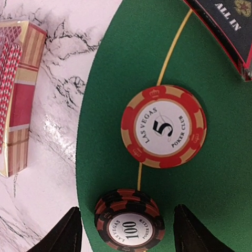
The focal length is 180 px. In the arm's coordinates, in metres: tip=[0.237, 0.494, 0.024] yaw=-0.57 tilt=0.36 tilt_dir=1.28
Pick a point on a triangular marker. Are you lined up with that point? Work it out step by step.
Triangular marker: at (233, 26)
Going straight down, the gripper lands at: (128, 216)
Offset right in the image ~ 0.059 m
Offset up in the image ~ 0.107 m
Image right, in the arm's axes = (cos(yaw), sin(yaw)) = (cos(-0.57), sin(-0.57)) = (0.842, -0.540)
Image up, in the arm's axes = (-sin(yaw), cos(yaw)) = (0.540, 0.842)
Move = offset right * image right + offset up * image up = 0.059 * (0.842, -0.540) + 0.107 * (0.540, 0.842) = (0.107, 0.058) m
New position = tip + move = (0.237, 0.494) + (0.107, 0.058) = (0.344, 0.552) m
Length of the move = sqrt(0.107**2 + 0.058**2) = 0.122 m
Lined up (within 0.02 m)? 0.122 >= 0.02, so no
